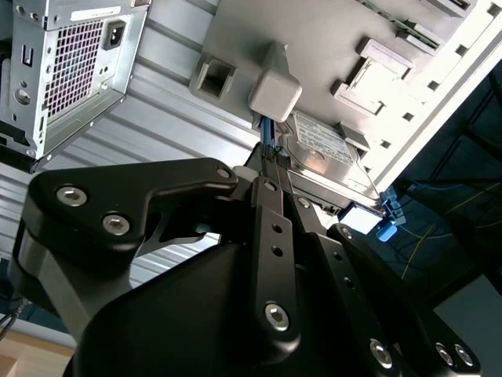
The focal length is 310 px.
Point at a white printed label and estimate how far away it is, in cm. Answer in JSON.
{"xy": [319, 137], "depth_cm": 29.7}
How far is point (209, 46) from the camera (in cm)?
31.9
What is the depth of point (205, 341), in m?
0.060
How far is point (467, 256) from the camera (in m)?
1.518
